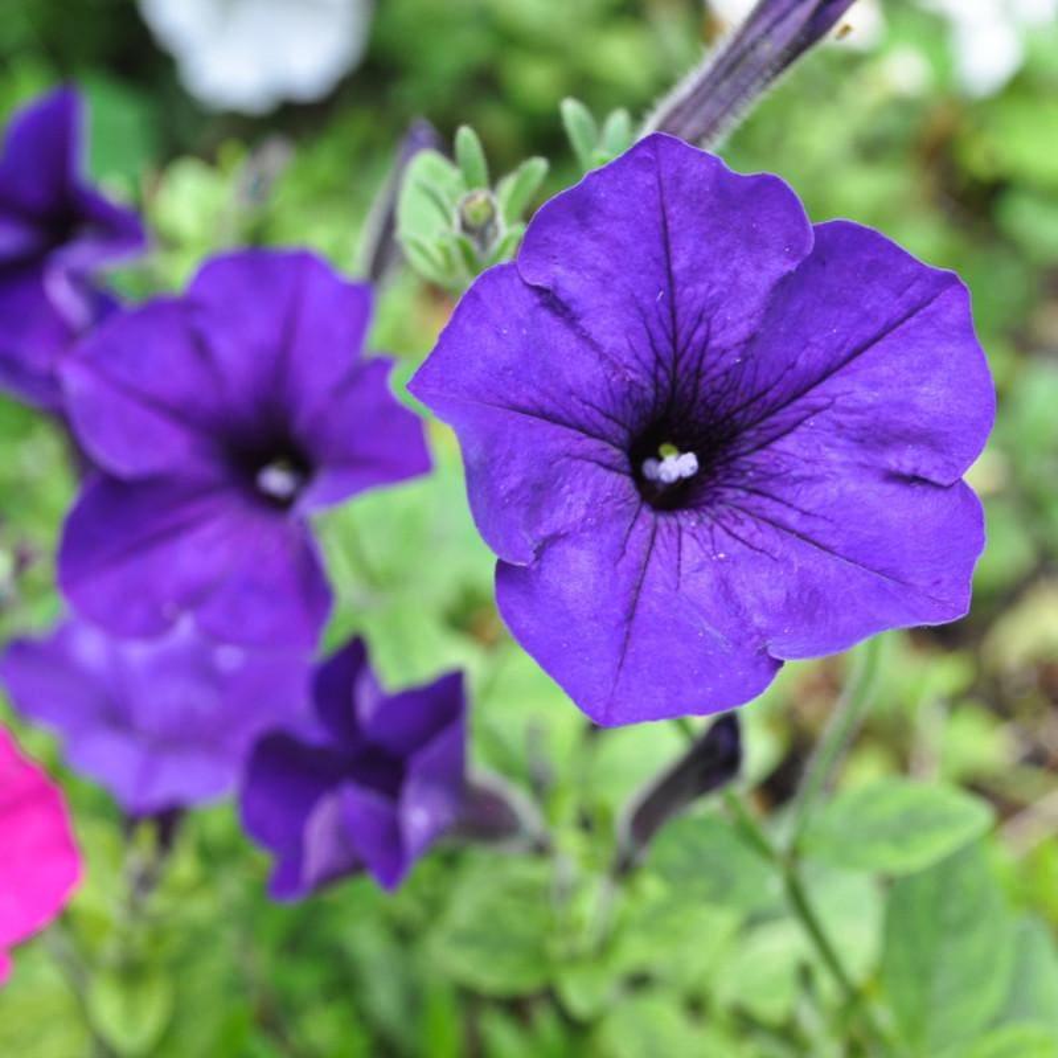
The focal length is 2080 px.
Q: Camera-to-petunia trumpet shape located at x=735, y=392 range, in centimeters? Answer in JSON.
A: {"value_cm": 23.9}
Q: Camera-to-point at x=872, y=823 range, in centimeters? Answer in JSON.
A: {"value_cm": 27.9}
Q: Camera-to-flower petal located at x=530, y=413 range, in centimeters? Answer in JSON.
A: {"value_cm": 22.6}
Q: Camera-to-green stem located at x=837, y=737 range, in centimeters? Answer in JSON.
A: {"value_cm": 27.6}
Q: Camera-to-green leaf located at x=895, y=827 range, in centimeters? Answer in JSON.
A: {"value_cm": 27.7}
